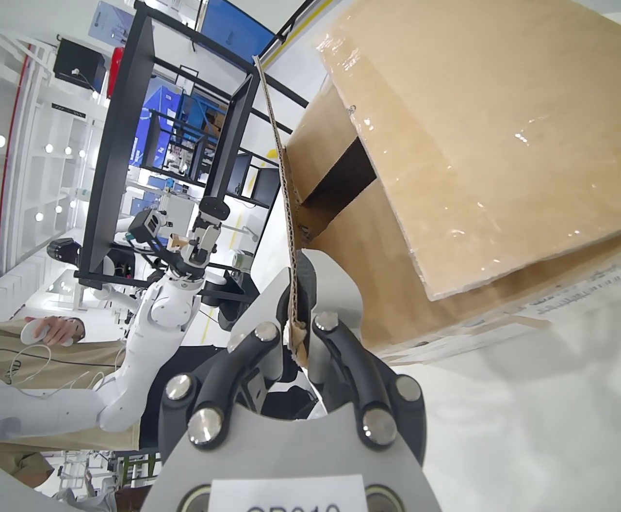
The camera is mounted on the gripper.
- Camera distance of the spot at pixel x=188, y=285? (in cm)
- 43.6cm
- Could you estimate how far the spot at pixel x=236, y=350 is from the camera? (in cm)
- 7.7cm
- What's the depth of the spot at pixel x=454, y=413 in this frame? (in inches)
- 9.2in
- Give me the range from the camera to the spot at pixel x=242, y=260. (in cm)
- 102.8cm
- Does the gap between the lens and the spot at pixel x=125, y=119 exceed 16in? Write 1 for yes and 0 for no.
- 1
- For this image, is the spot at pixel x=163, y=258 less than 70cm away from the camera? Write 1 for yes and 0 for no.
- 1
